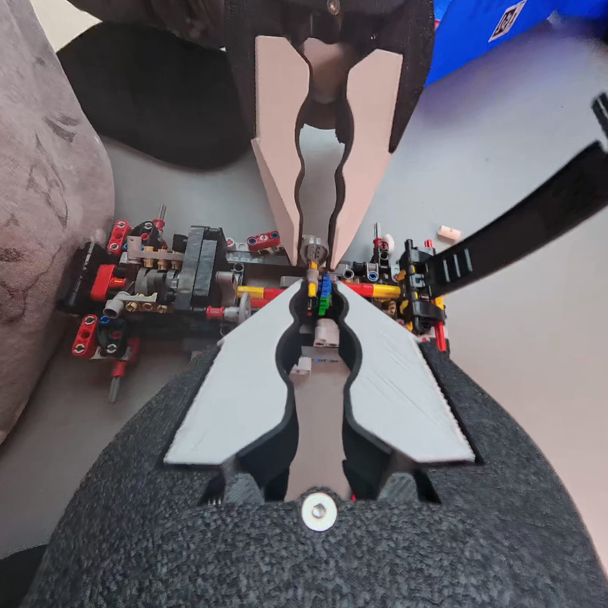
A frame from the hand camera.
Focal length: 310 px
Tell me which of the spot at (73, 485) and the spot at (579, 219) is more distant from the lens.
the spot at (73, 485)
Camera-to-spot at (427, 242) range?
209 millimetres
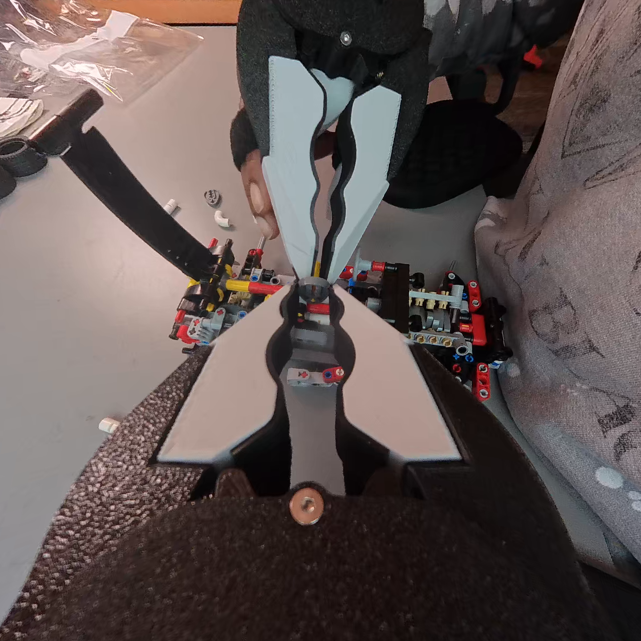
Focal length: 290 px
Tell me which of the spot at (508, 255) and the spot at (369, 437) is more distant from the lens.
the spot at (508, 255)
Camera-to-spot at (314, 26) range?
123 millimetres
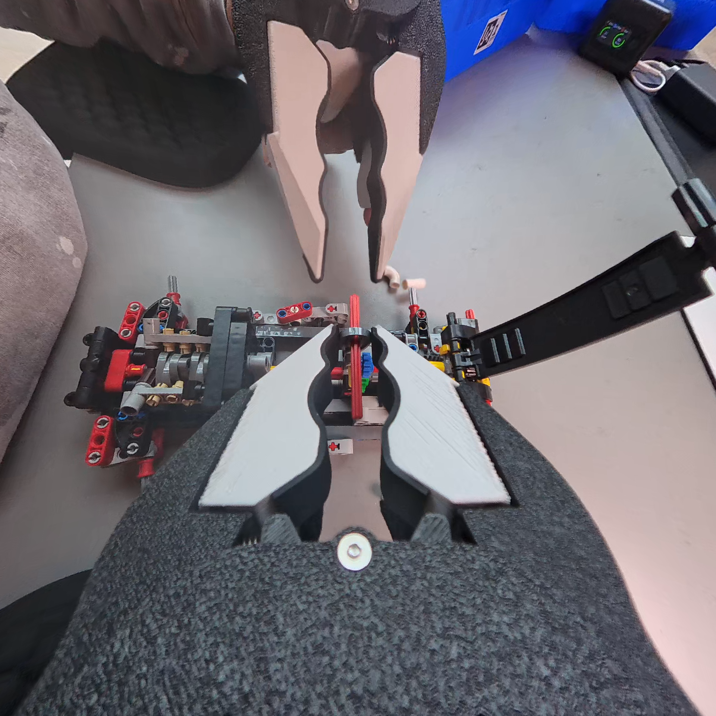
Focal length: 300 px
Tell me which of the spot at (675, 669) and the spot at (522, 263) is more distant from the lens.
the spot at (522, 263)
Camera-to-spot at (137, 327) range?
166 millimetres
